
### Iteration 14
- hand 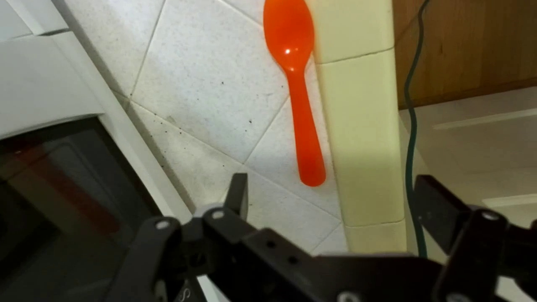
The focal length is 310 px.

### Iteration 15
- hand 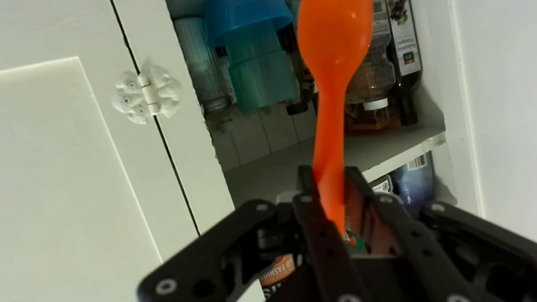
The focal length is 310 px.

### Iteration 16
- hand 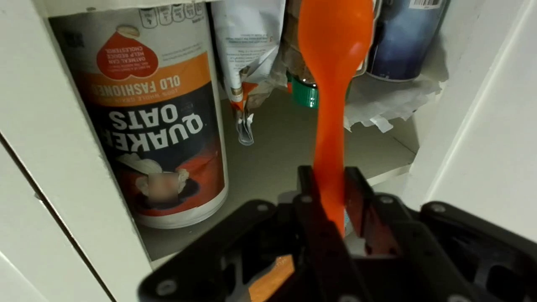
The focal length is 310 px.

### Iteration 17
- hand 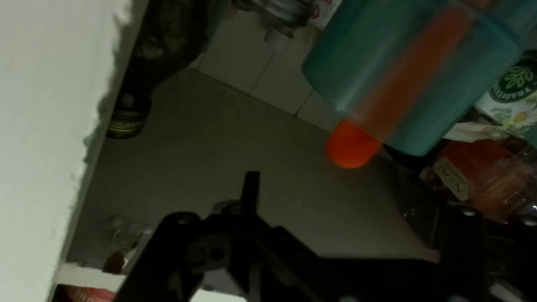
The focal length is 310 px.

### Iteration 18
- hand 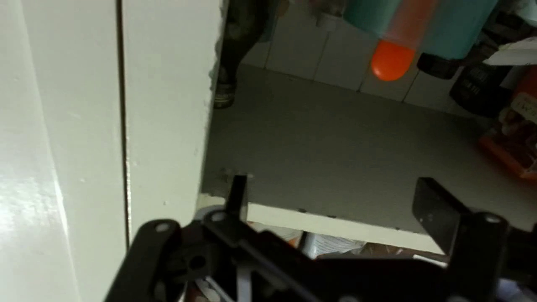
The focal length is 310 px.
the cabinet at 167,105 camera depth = 17 centimetres
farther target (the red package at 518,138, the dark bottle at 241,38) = the red package
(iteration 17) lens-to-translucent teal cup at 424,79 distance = 14 centimetres
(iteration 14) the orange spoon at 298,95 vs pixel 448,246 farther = the orange spoon at 298,95
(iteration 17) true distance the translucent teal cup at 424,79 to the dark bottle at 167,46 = 12 centimetres
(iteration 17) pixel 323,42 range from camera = 16 centimetres
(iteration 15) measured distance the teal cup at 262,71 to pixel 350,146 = 26 centimetres
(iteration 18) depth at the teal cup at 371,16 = 19 centimetres
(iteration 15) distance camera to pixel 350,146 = 58 centimetres
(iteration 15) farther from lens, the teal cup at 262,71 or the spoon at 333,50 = the teal cup
